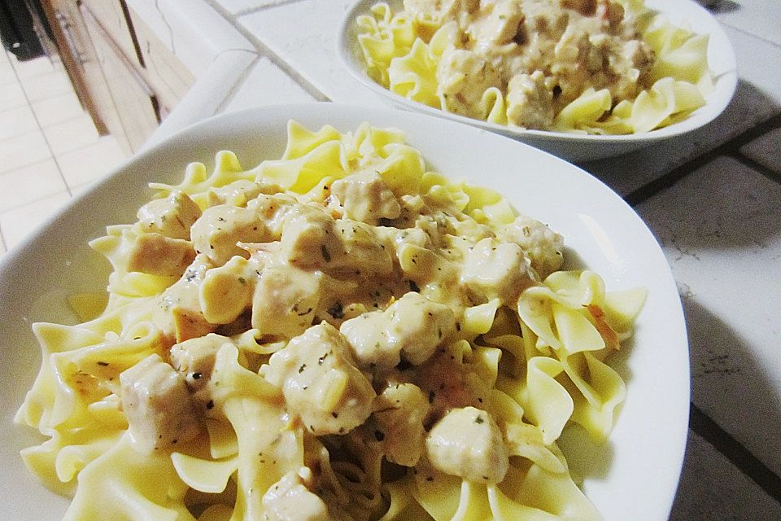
Could you tell me whether the meat chunk @ 399,331 would fit into a gap 0.009 metres wide? (Y/N)
Answer: N
Can you tell how far the meat chunk @ 399,331 is from the camera? No need to be exact.
Answer: 0.30 metres
From the image, estimate how long the meat chunk @ 399,331 really is. No need to be exact.
Answer: 0.04 metres
